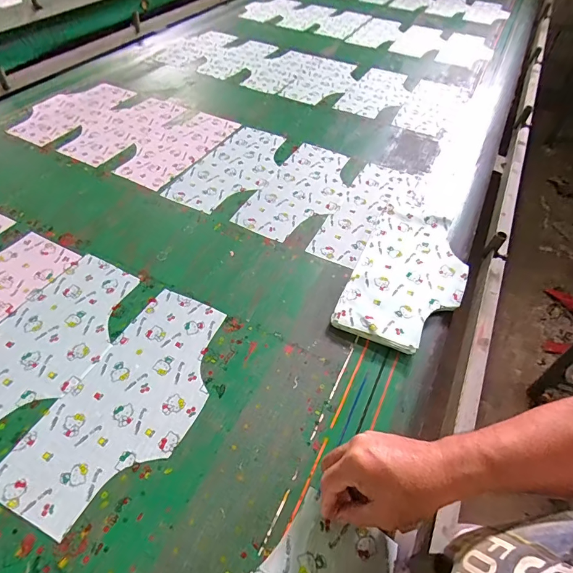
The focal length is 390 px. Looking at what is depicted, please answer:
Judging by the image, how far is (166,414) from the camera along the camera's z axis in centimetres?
50.0

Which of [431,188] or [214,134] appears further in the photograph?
[214,134]

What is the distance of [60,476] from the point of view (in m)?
0.45

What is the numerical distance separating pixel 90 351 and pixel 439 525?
50.4 centimetres

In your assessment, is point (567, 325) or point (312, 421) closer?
point (312, 421)

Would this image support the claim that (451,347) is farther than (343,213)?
No

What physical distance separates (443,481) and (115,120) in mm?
1072

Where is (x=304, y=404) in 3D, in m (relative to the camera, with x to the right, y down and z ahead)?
(0.024, 0.157, 0.517)

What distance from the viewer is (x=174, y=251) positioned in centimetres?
69.7

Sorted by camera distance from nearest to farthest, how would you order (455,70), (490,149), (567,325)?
(490,149) → (455,70) → (567,325)

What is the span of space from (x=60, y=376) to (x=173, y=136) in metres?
0.67

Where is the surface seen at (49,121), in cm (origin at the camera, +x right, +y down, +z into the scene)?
(-60.9, -42.5, 100.3)

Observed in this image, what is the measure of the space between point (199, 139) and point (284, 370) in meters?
0.67

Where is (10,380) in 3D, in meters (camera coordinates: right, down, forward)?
(-0.371, 0.125, 0.523)

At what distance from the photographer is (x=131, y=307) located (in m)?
0.61

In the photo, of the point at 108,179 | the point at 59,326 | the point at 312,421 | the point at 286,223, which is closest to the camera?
the point at 312,421

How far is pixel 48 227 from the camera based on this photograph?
727 mm

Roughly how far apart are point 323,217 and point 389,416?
410 mm

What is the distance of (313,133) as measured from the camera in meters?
1.02

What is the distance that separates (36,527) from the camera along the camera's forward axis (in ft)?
1.36

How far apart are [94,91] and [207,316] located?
0.91 m

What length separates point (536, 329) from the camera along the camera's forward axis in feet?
5.90

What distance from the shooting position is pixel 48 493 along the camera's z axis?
0.44m
